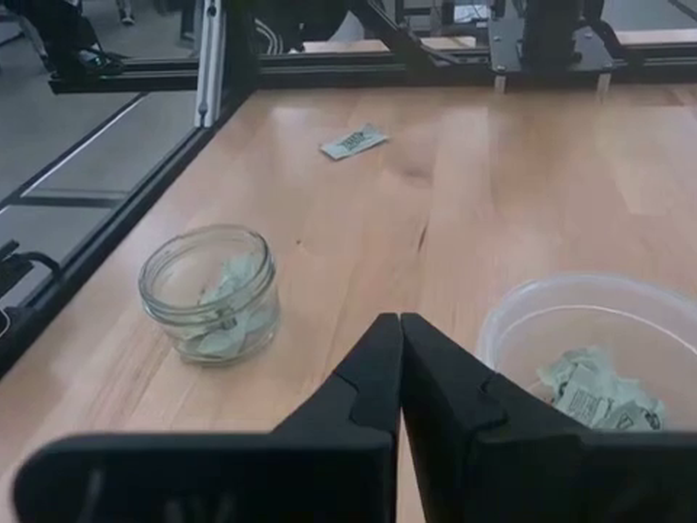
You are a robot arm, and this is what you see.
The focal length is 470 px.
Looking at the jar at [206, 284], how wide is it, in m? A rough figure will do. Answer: about 0.06 m
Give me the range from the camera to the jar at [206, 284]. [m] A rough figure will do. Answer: about 0.27 m
